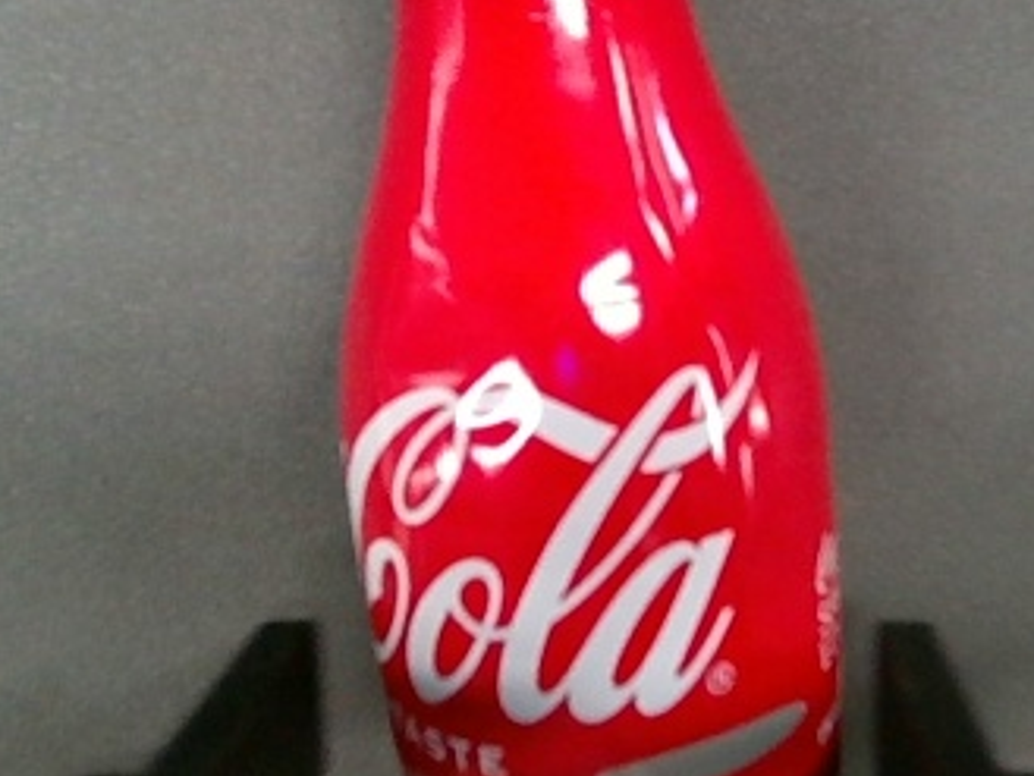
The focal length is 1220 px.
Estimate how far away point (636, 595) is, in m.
0.11
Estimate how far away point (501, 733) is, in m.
0.11
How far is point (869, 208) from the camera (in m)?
0.15
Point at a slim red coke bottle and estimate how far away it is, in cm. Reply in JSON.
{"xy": [576, 409], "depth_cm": 10.6}
